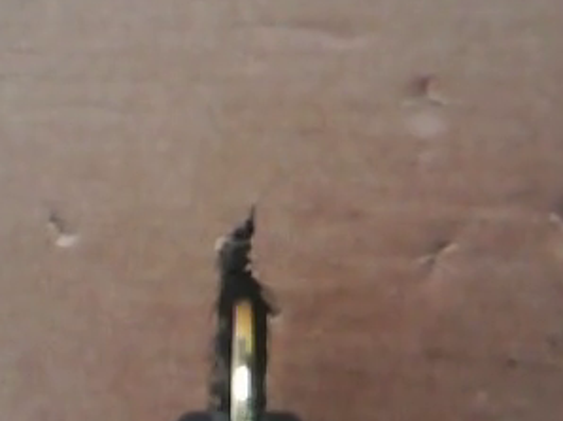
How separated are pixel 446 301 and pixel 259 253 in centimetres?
2.9

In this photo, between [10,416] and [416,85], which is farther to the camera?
[10,416]

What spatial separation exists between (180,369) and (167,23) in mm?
54

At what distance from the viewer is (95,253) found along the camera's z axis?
0.148 meters

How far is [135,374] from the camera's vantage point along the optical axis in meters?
0.148

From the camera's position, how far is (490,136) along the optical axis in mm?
131

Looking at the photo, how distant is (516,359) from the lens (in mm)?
132

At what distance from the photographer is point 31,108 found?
14.9 cm

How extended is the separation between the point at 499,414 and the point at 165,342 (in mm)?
52

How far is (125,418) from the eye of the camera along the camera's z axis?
14.9 cm

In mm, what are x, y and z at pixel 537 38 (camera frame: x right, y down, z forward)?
(34, -23, 129)

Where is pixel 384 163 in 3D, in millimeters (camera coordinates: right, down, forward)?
(15, -7, 135)

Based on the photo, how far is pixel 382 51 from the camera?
13.4 cm

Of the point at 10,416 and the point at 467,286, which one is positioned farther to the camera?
the point at 10,416

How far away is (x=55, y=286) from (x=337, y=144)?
2.04 inches

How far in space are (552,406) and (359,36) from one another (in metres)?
0.059

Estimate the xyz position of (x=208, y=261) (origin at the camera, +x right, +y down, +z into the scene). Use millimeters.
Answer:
(-11, 8, 143)

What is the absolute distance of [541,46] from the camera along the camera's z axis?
12.9 cm

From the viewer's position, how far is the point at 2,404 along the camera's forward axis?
0.506ft

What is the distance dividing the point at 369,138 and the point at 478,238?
0.069ft
